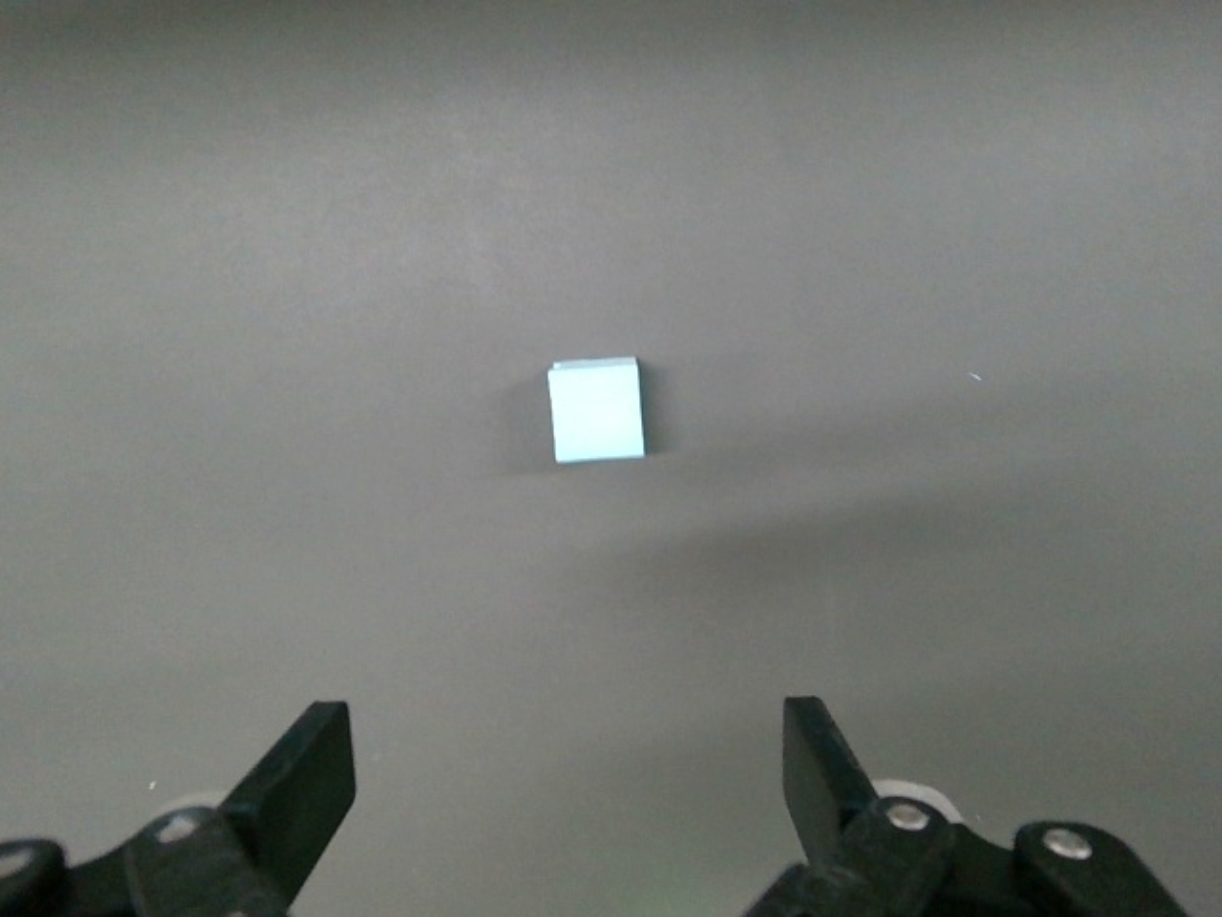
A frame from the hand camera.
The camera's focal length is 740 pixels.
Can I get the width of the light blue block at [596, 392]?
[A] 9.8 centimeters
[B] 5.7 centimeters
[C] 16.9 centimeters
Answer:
B
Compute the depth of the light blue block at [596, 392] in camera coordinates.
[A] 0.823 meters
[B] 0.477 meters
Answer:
B
